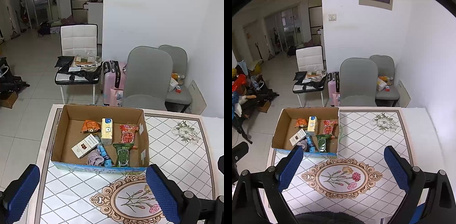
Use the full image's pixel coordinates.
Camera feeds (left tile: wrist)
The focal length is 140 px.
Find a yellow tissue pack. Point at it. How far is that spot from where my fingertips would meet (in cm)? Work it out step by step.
Where the fingertips would meet: at (91, 161), depth ≈ 13.1 cm
Yellow tissue pack: at (107, 131), depth ≈ 56.4 cm
Ahead = object depth − fingertip depth = 56.4 − 13.1 = 43.3 cm
Right of the fingertips ≈ 6.2 cm
Down from the fingertips ≈ -1.0 cm
Distance = √(ahead² + right² + down²) = √(43.3² + 6.2² + (-1.0)²) = 43.8 cm
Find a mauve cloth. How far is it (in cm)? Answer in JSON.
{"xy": [95, 158], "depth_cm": 47.3}
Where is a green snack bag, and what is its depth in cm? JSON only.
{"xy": [122, 156], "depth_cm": 51.3}
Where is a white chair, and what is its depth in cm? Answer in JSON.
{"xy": [79, 40], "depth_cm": 132.3}
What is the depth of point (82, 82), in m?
1.306
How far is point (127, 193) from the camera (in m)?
0.489
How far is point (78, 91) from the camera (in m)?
1.817
